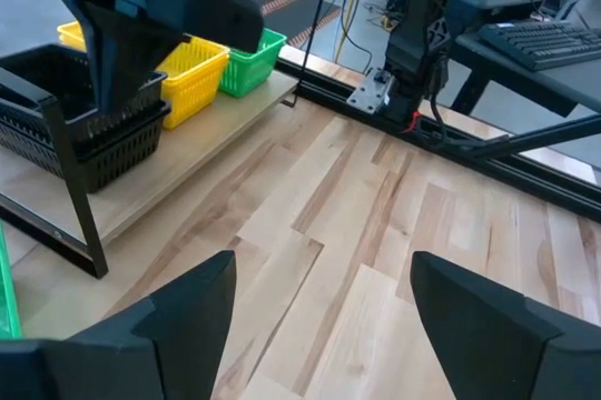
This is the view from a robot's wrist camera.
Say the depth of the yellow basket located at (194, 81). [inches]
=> 15.9
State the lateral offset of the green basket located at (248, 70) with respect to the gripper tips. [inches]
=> 2.7 to the left
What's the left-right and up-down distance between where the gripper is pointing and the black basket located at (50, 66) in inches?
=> 10.6 to the left, 2.5 up
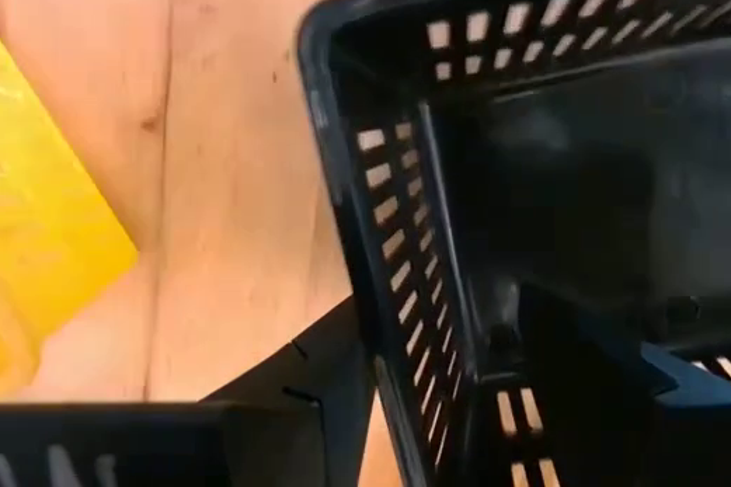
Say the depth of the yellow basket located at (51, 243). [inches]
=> 4.4
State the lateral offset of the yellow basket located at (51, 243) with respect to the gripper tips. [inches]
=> 4.1 to the left
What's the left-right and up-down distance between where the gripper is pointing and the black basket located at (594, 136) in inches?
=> 1.4 to the right, 1.5 up
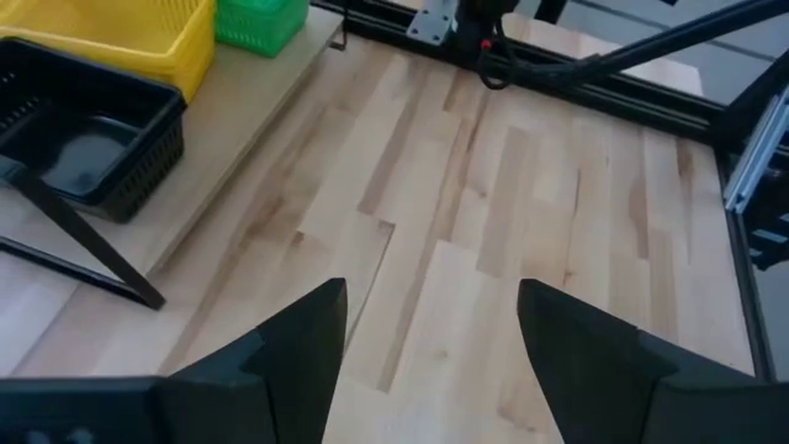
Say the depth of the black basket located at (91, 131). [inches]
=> 14.1
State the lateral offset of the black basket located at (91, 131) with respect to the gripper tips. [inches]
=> 11.4 to the left
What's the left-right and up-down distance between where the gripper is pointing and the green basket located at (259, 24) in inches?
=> 6.2 to the left, 4.5 up
